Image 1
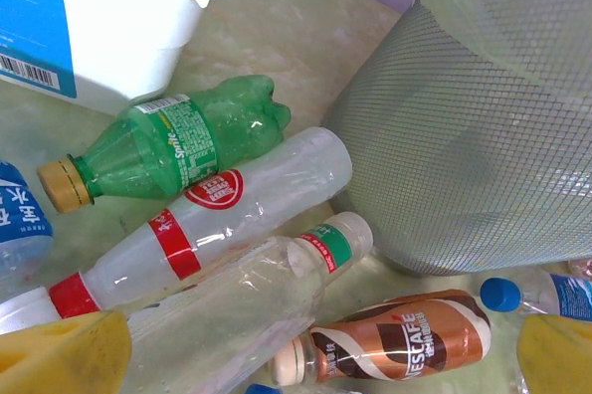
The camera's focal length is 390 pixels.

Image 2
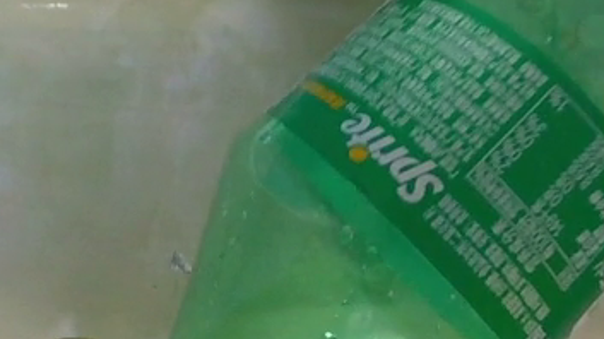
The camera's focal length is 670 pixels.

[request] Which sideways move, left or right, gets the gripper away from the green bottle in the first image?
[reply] Right
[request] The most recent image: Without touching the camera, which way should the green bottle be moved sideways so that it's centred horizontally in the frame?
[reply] Left
